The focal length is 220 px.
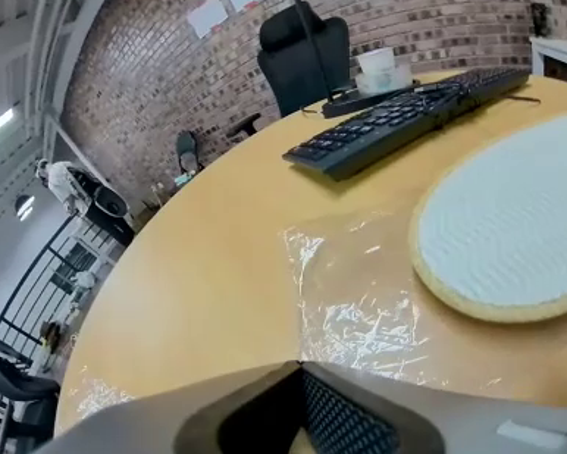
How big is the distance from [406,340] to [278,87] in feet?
4.59

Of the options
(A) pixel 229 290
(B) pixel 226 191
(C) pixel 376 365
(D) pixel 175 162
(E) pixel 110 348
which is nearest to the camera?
(C) pixel 376 365

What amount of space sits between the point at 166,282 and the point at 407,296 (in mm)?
259

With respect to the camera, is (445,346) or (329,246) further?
(329,246)

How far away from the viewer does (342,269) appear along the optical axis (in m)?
0.14

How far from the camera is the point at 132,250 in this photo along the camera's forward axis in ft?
1.42

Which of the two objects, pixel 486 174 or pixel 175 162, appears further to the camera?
pixel 175 162

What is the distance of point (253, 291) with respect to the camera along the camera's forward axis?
0.17 metres

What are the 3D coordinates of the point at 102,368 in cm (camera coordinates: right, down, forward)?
(-22.3, 16.1, 19.3)

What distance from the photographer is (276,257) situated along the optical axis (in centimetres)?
18.7

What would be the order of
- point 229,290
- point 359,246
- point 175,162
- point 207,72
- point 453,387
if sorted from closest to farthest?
point 453,387 < point 359,246 < point 229,290 < point 207,72 < point 175,162

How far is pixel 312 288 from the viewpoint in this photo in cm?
14.5

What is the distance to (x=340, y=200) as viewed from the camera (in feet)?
0.68

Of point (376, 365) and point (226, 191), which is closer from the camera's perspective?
point (376, 365)

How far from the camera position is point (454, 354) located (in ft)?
0.25

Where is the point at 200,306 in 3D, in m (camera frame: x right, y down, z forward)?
(-0.077, 0.071, 0.188)

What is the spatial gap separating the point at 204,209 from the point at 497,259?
367 millimetres

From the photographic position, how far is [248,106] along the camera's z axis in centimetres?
177.0

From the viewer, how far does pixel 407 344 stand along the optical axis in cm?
9.0

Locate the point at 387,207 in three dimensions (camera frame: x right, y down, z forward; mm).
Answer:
(83, -17, 168)

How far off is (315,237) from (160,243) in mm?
298

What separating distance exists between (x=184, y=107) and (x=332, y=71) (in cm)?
161.3

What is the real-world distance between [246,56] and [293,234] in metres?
1.82
